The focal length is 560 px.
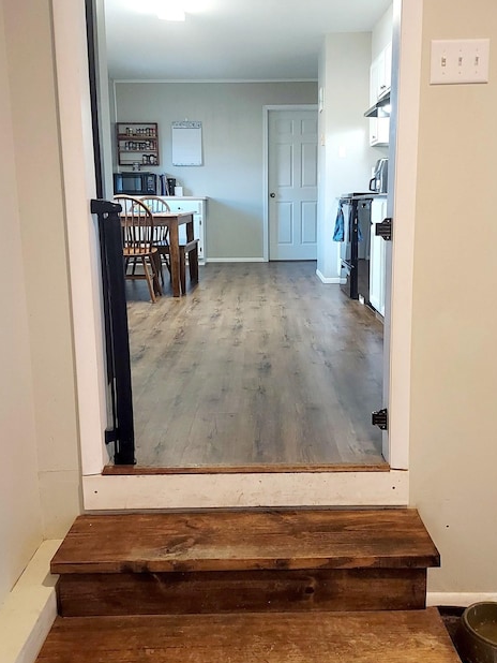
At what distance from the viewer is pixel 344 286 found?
5268 mm

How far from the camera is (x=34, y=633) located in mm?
1342

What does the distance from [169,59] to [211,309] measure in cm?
338

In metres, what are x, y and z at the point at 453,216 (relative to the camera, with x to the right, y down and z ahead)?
(0.54, -0.30, 1.43)

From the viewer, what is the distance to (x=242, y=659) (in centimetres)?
132

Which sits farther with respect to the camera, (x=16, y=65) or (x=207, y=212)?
(x=207, y=212)

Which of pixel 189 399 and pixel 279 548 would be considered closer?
pixel 279 548

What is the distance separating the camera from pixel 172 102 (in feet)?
24.0

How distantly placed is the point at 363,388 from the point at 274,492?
101 cm

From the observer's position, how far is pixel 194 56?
234 inches

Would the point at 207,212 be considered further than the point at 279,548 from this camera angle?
Yes

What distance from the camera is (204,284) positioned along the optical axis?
5713 mm

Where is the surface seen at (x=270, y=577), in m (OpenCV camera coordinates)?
(0.06, 0.62, 1.45)

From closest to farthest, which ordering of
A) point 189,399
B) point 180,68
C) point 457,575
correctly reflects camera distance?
point 457,575 → point 189,399 → point 180,68

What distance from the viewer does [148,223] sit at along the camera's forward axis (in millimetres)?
4607

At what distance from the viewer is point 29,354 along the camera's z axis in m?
1.53

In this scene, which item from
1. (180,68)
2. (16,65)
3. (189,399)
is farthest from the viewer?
(180,68)

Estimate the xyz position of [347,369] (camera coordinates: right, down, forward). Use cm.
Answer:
(50, 19, 279)

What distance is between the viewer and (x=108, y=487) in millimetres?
1612

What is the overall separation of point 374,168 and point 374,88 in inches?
30.5

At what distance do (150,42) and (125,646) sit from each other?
538 centimetres

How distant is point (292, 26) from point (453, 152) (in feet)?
13.4

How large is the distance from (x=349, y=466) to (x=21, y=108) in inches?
51.0
